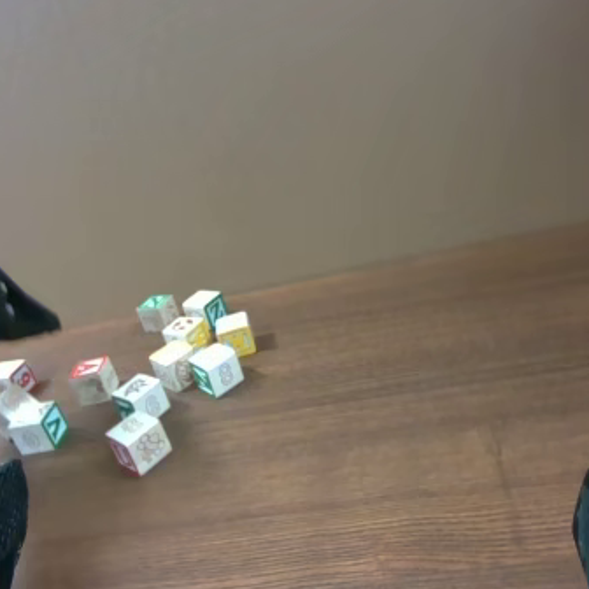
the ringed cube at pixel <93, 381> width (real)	0.041 m
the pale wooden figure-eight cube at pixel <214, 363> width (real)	0.039 m
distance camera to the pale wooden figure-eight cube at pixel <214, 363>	0.460 m
